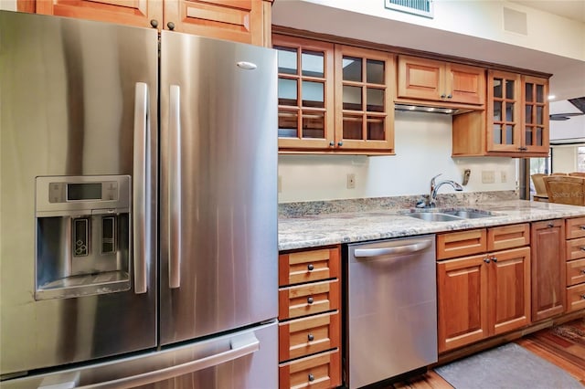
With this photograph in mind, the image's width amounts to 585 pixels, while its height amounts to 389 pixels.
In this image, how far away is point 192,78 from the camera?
39.4 inches

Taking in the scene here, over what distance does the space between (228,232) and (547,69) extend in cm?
323

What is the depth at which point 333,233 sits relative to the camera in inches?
57.2

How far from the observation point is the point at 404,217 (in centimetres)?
193

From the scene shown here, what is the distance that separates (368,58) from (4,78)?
1.87m

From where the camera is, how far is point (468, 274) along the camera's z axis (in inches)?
67.3

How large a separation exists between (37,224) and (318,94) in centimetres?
153

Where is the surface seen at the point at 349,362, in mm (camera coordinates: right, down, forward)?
(287, 844, 1399)

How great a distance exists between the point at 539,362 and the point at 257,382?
6.07 ft

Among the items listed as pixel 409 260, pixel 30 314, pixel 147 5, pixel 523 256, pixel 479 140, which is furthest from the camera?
pixel 479 140

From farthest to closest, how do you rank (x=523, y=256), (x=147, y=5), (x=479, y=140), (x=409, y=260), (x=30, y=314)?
(x=479, y=140) > (x=523, y=256) > (x=409, y=260) > (x=147, y=5) > (x=30, y=314)

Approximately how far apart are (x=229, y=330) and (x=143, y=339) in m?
0.30

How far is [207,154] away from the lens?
103 cm

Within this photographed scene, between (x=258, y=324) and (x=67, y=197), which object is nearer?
(x=67, y=197)

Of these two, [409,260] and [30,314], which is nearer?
[30,314]

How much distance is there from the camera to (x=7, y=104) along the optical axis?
0.82 metres

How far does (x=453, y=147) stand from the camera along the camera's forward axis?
256cm

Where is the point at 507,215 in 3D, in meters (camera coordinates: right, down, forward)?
(1.47, 0.15, 1.90)

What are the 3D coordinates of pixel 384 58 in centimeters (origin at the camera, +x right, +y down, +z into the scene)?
(65, -95, 195)

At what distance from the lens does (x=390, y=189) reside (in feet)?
7.61

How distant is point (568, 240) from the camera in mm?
2123

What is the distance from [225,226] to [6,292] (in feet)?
2.18

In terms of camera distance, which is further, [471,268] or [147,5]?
[471,268]
